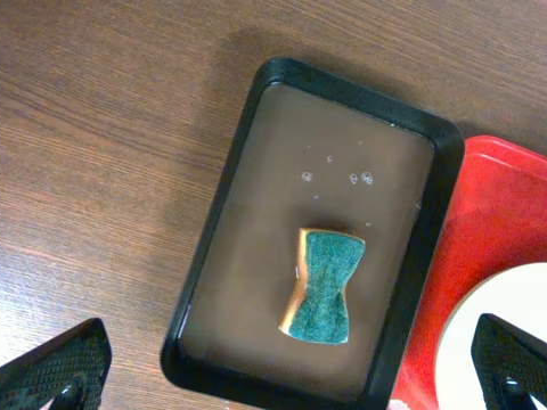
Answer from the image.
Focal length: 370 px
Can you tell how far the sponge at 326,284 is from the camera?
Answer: 30.0 cm
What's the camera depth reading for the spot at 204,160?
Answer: 32.5 cm
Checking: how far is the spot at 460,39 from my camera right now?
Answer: 35.3 cm
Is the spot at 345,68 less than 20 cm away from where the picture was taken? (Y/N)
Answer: N
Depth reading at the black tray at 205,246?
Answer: 31.1 cm
